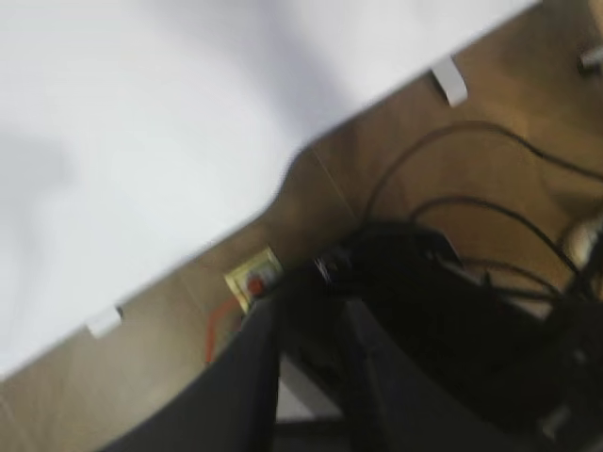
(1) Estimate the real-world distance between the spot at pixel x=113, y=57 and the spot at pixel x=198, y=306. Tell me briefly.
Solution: From the spot at pixel x=113, y=57 to the spot at pixel x=198, y=306 it is 7.6in.
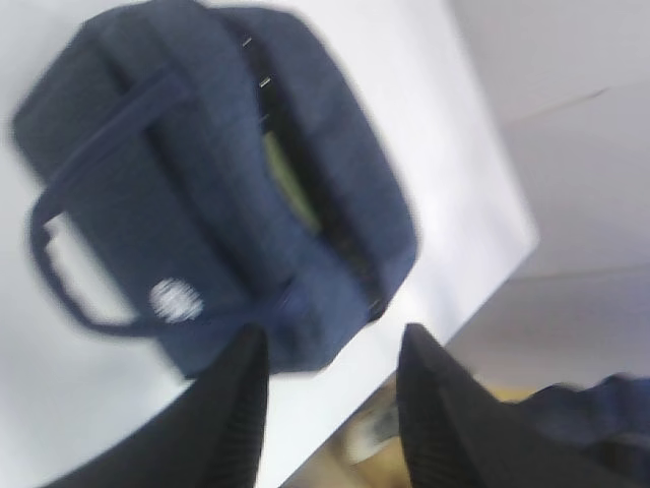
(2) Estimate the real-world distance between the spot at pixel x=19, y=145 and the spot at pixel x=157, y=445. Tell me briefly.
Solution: From the spot at pixel x=19, y=145 to the spot at pixel x=157, y=445 it is 11.7in.
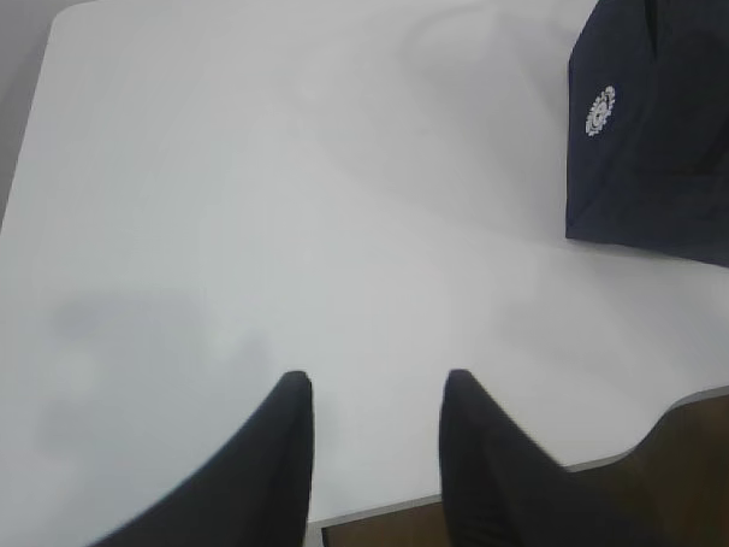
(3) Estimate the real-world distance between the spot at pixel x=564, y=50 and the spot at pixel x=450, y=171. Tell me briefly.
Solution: From the spot at pixel x=564, y=50 to the spot at pixel x=450, y=171 it is 7.7in.
